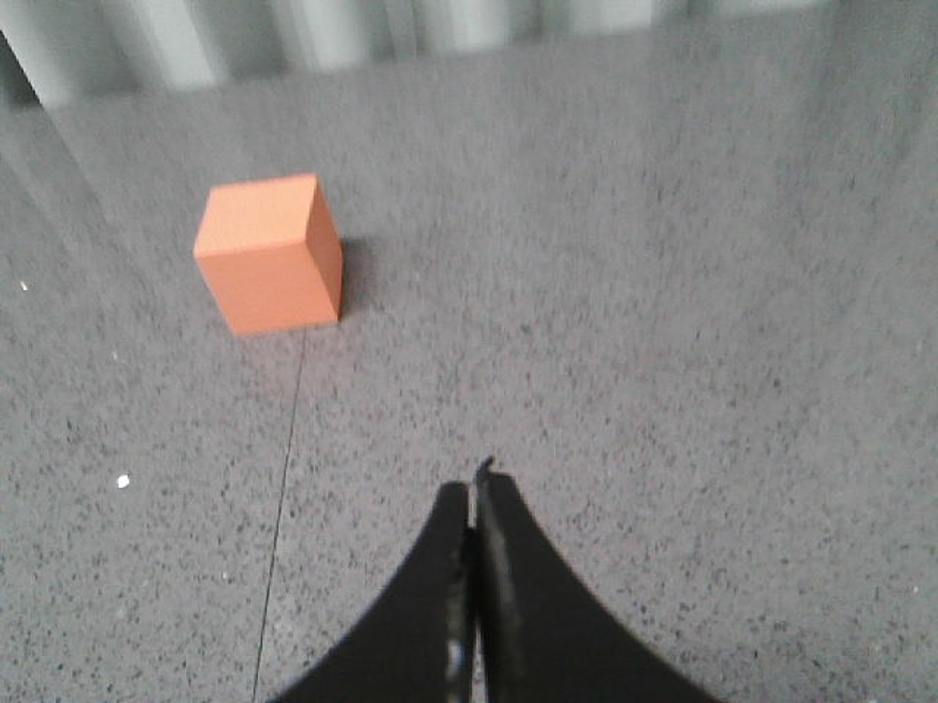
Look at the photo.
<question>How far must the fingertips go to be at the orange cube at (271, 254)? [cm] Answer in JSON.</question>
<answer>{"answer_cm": 28.6}</answer>
